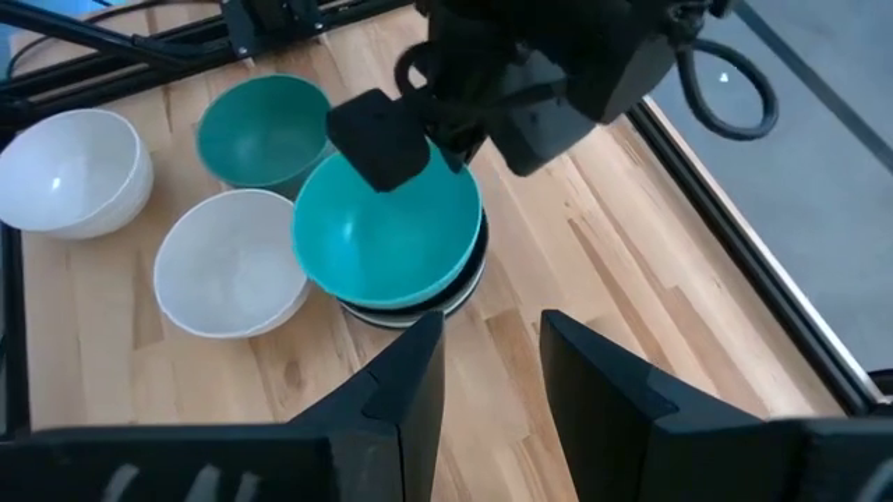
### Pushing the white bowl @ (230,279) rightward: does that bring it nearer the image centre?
yes

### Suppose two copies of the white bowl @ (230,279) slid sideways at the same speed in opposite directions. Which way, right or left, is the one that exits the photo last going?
right

